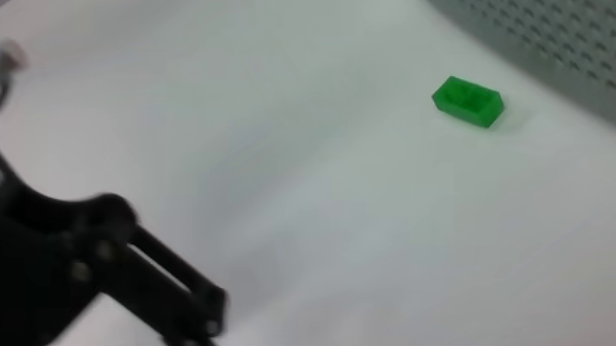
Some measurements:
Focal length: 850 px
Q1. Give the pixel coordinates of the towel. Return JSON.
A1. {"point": null}

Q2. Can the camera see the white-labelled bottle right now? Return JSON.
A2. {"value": false}

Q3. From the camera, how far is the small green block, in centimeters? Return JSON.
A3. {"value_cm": 39.5}

